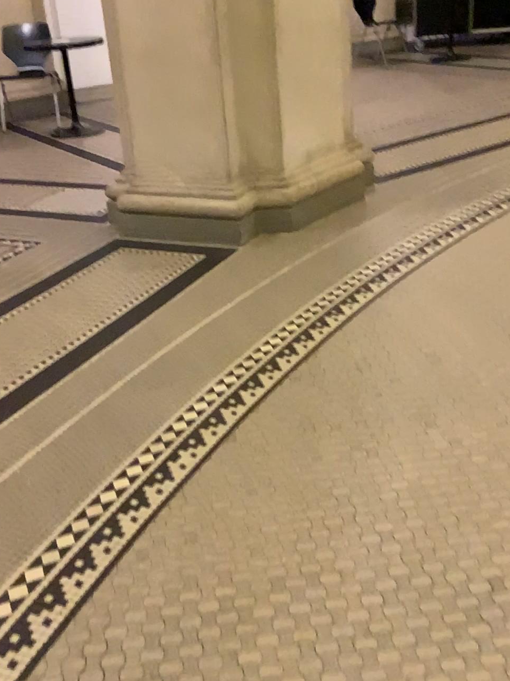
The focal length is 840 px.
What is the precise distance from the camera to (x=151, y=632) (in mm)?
1786

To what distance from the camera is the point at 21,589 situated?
6.33ft

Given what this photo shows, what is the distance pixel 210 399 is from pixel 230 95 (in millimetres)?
1872

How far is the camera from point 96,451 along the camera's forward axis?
244cm

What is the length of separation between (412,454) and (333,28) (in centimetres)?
291

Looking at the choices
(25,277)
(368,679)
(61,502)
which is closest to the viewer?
(368,679)

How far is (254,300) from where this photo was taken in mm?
3311

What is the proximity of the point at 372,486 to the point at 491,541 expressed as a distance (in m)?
0.35

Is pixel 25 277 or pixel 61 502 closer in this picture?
pixel 61 502

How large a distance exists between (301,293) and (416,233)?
0.85 meters

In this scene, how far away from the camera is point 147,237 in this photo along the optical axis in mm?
4097

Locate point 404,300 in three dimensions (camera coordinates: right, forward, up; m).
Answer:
(0.58, 3.22, 0.15)

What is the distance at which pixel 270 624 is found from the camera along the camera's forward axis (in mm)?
1778

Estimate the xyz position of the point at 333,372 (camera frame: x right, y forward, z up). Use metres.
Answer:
(0.26, 2.75, -0.10)

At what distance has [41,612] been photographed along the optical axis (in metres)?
1.86

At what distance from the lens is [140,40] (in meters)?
3.83

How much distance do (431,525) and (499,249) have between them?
6.36ft

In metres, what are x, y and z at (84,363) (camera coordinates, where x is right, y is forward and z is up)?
(-0.60, 2.94, -0.08)

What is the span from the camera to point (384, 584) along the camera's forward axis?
1.85m

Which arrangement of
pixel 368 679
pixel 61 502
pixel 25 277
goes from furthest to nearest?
pixel 25 277
pixel 61 502
pixel 368 679

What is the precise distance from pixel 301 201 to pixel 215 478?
2.31 m

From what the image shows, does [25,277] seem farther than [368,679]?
Yes
